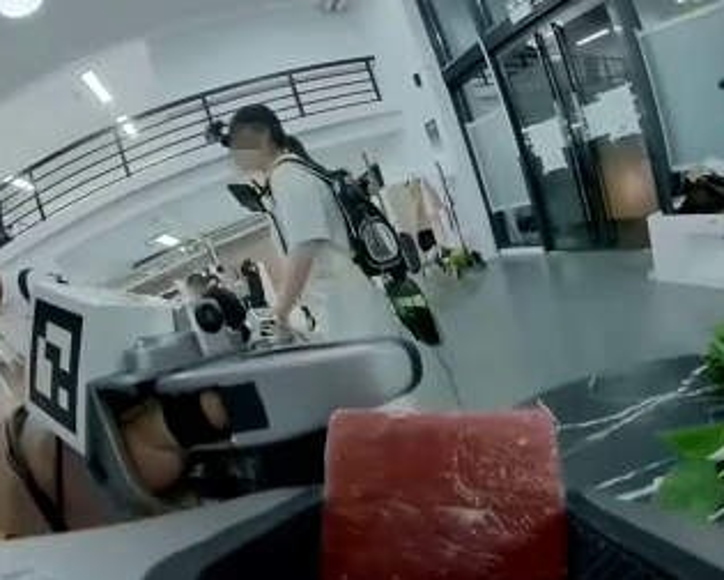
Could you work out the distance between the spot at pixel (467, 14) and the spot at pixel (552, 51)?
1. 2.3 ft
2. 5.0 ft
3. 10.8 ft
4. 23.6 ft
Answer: 2.
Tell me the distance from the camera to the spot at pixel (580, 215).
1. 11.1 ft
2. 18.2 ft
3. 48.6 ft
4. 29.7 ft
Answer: 1.
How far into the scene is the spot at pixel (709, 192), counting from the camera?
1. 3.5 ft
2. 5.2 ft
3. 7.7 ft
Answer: 2.
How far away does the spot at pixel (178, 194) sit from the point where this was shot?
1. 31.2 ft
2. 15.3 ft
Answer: 2.
